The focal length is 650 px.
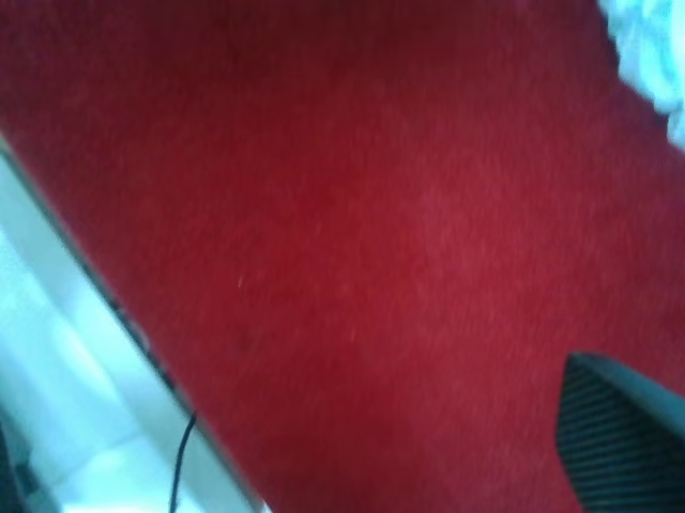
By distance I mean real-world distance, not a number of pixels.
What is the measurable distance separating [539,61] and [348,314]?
0.562ft

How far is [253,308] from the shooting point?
14.26 inches

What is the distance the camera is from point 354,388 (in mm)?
361

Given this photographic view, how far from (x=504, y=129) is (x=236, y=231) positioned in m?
0.157

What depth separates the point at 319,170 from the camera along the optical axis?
356 millimetres

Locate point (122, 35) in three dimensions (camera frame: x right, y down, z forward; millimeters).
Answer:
(-117, -122, 344)

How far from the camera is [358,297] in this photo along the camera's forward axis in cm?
36.2

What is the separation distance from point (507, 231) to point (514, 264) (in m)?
0.019

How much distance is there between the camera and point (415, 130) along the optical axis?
0.360 metres

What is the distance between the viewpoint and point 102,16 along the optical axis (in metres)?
0.343

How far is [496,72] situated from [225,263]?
18.0cm

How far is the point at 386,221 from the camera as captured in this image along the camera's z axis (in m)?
0.361

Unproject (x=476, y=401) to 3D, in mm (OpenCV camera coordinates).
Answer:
(70, 72, 361)

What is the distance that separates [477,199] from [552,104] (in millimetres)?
65

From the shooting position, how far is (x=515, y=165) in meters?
0.361

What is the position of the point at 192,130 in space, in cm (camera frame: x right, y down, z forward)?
(-8.2, -7.3, 34.8)

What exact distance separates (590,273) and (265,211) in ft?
0.590

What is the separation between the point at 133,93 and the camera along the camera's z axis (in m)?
0.345
